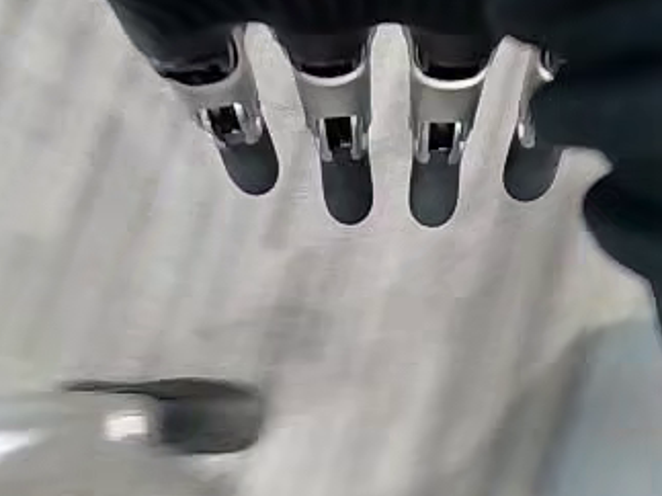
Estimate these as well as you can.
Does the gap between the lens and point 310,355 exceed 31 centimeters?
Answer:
yes
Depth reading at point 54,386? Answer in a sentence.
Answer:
Point 54,386 appears at a camera distance of 56.4 centimeters.
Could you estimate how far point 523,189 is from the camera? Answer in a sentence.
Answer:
The range from the camera to point 523,189 is 16.7 centimeters.
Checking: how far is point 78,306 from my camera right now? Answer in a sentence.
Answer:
Relative to the camera, point 78,306 sits at a depth of 56.6 centimeters.
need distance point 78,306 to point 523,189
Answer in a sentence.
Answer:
Going straight from point 78,306 to point 523,189 covers 48.2 centimeters.
